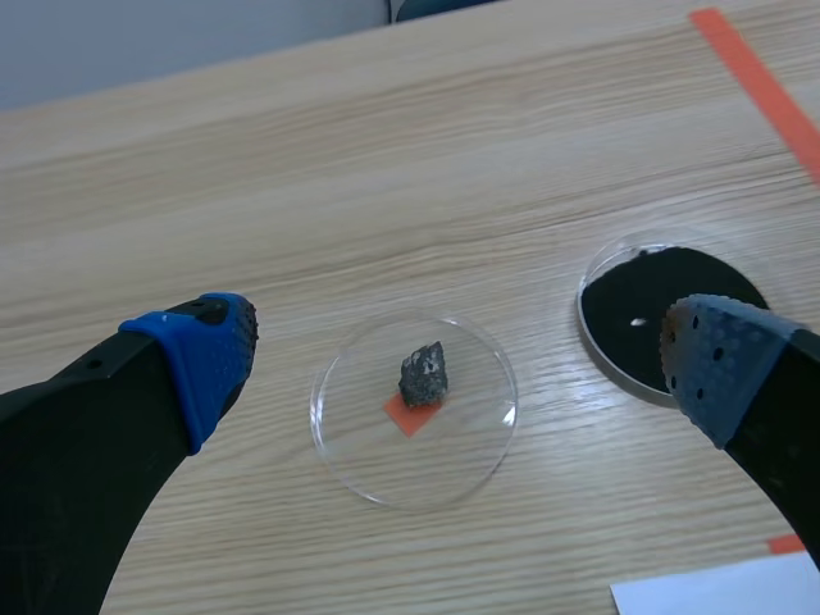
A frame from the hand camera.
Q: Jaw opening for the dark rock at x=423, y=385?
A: ~1.8 centimeters.
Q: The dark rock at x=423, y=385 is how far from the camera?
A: ~21.0 centimeters.
